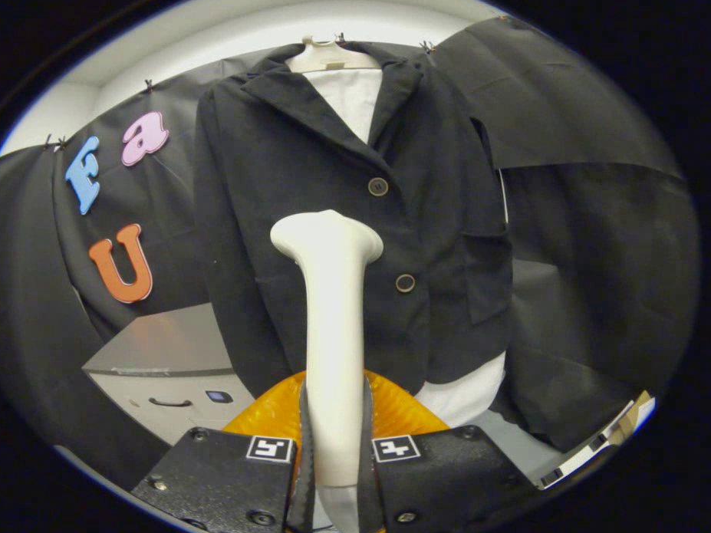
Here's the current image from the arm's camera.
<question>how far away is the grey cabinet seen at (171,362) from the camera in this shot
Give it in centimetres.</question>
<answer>That's 31.0 cm.</answer>
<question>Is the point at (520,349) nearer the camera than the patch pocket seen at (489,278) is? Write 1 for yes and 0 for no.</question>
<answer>0</answer>
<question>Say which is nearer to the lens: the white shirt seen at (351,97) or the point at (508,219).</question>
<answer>The white shirt seen at (351,97), it seems.</answer>
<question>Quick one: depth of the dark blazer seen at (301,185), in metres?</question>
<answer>Roughly 0.260 m.</answer>
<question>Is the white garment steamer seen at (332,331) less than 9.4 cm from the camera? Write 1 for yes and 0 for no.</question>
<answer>0</answer>
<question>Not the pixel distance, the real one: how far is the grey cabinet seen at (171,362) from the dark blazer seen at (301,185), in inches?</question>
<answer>approx 15.7 in</answer>
